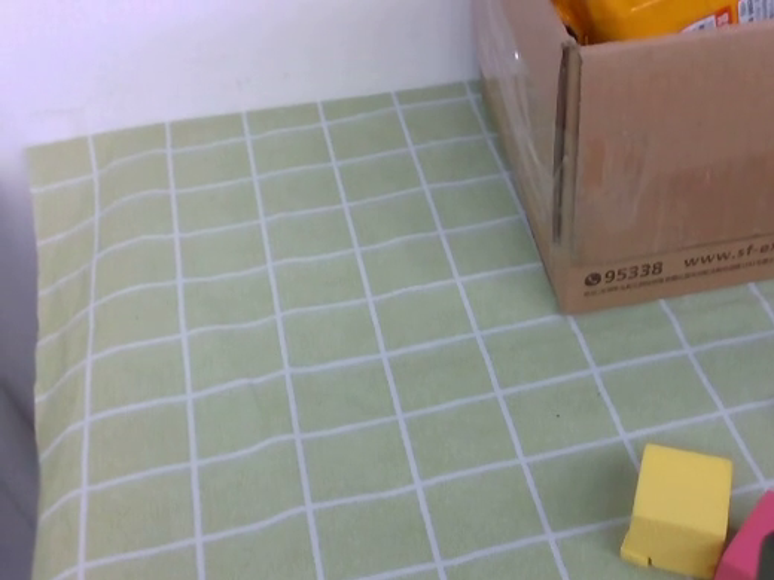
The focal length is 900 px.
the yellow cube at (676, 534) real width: 4 centimeters.
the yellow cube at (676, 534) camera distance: 36 centimeters.
